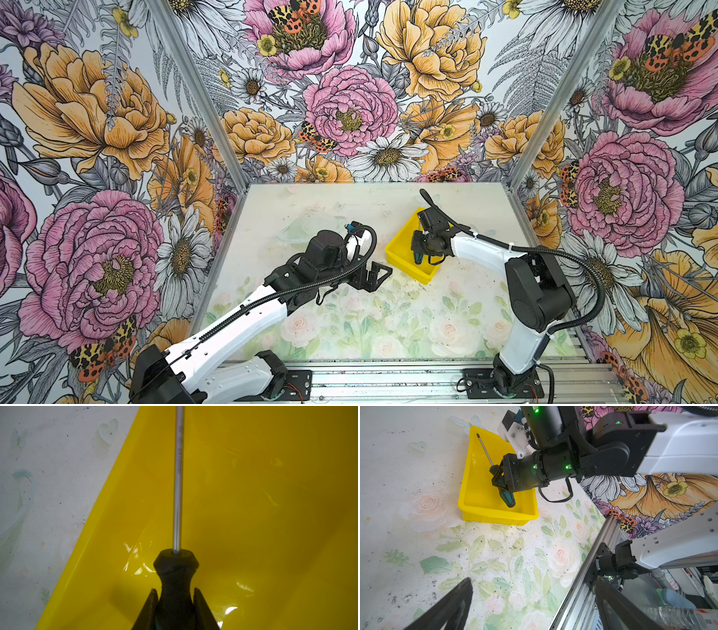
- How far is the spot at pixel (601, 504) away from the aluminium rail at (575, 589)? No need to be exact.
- approx. 445 millimetres
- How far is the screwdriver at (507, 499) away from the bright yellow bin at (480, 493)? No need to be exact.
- approx. 101 millimetres
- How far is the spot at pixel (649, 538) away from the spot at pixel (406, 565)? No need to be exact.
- approx. 544 millimetres
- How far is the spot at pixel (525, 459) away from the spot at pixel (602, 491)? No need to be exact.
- approx. 525 millimetres
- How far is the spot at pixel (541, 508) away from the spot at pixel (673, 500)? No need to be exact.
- approx. 506 millimetres
